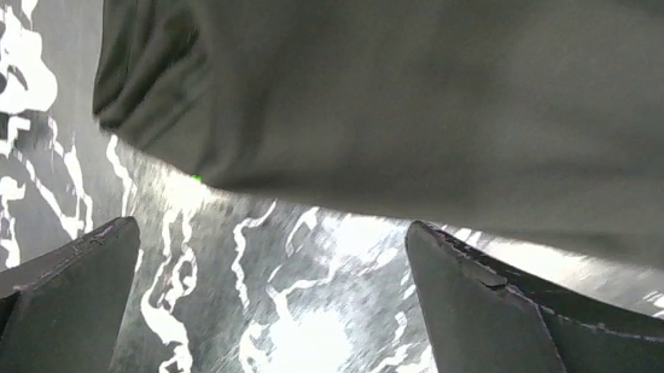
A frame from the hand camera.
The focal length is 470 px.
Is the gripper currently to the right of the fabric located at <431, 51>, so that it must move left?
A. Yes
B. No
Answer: B
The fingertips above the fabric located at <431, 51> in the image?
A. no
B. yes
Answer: A
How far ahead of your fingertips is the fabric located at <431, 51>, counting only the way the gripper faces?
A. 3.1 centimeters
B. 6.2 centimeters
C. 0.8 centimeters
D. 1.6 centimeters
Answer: B
